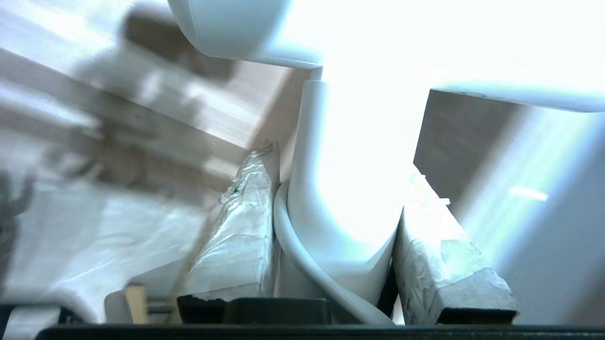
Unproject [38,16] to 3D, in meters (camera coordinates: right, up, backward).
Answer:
(-0.316, 0.186, -0.364)

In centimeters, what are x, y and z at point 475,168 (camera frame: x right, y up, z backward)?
(20.8, 0.4, -36.8)

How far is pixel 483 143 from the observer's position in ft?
1.205

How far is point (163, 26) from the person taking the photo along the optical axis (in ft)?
1.421

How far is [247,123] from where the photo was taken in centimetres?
54.6

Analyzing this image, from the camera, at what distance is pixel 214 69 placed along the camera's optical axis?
48.3 cm

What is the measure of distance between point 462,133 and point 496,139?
4.0 cm

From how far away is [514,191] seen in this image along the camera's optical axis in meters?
0.395

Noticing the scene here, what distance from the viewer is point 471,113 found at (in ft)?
1.276

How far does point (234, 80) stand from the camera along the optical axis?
0.504m

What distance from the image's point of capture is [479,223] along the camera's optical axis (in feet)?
1.269

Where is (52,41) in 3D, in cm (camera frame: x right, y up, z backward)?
(-31.2, 16.2, -37.9)

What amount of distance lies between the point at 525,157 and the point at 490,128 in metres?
0.065

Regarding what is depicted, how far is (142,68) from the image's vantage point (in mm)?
433
